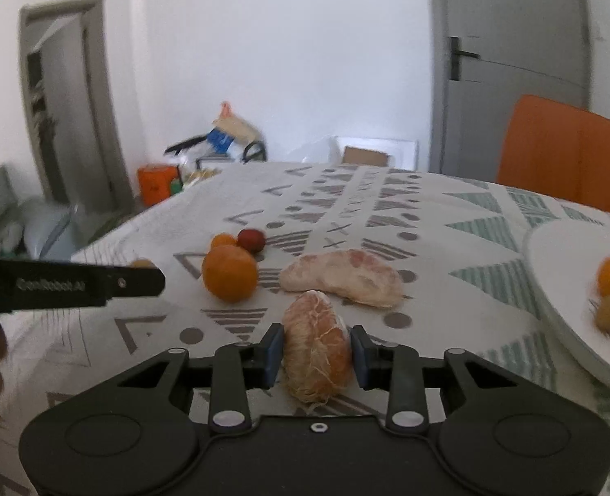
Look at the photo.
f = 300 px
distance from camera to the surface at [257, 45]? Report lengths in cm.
155.1
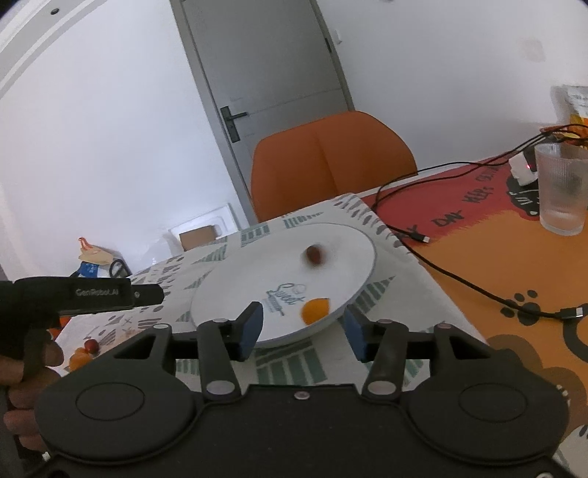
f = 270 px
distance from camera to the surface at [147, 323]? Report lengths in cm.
33.8
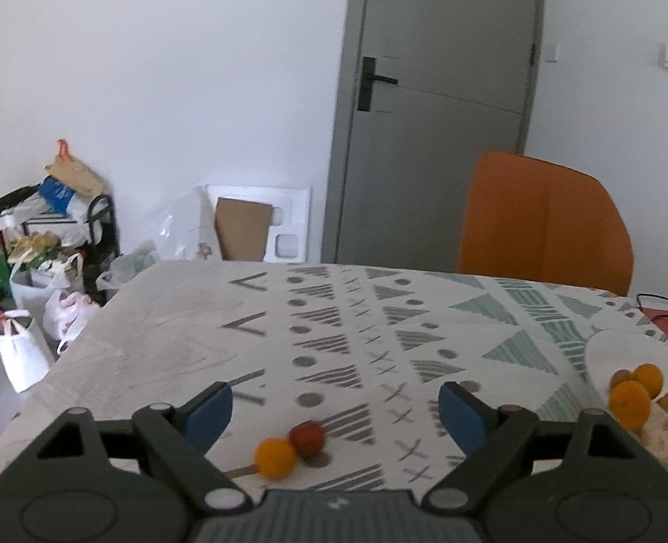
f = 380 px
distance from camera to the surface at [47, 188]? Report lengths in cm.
129.8
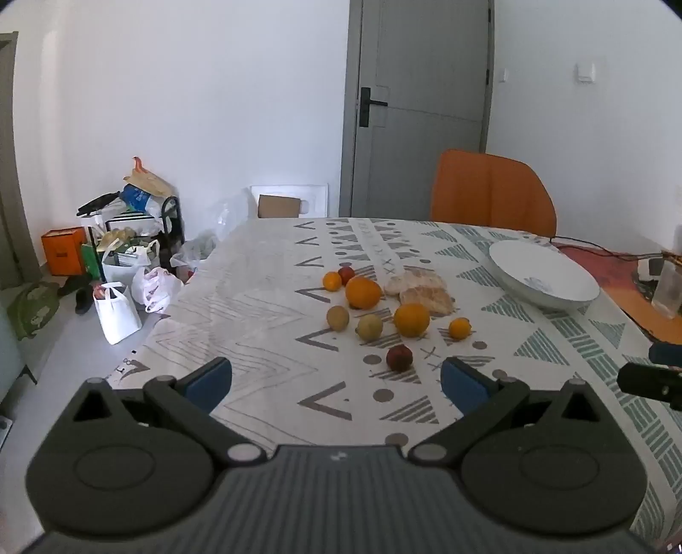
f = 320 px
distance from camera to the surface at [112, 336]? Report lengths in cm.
125.7
